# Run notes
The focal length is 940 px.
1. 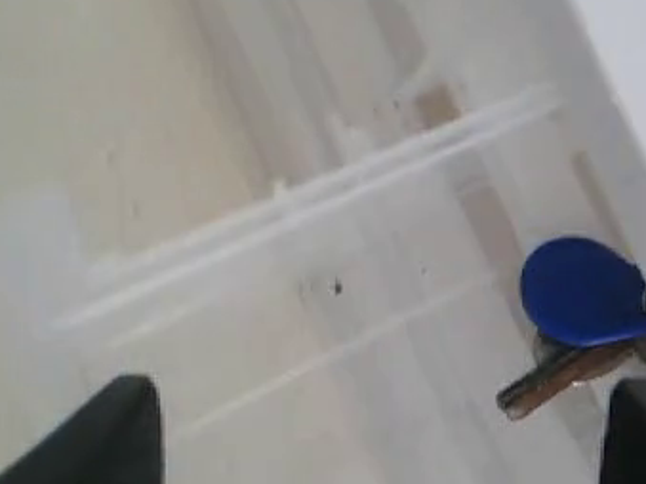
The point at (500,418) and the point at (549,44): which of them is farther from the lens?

the point at (500,418)

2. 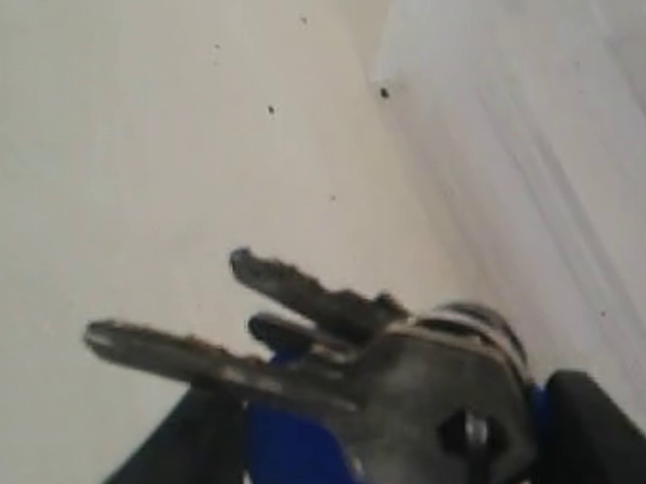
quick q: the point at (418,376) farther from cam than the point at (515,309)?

no

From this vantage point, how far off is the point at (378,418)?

10.1 centimeters

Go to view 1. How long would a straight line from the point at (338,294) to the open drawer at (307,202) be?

4.3 centimeters

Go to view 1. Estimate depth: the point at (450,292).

42.6 centimeters

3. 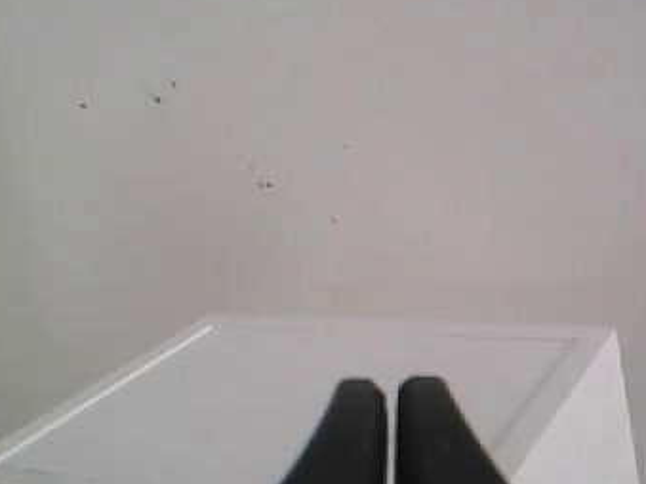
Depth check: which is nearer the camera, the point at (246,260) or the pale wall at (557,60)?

the pale wall at (557,60)

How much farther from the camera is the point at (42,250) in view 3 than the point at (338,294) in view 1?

57.6 centimeters

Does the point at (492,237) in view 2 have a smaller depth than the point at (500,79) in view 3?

yes

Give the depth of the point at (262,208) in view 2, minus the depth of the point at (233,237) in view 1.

-8.6 centimeters

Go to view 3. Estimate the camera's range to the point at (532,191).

72.5 centimeters

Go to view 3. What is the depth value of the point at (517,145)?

71.7 centimeters

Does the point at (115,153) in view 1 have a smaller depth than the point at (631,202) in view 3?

yes

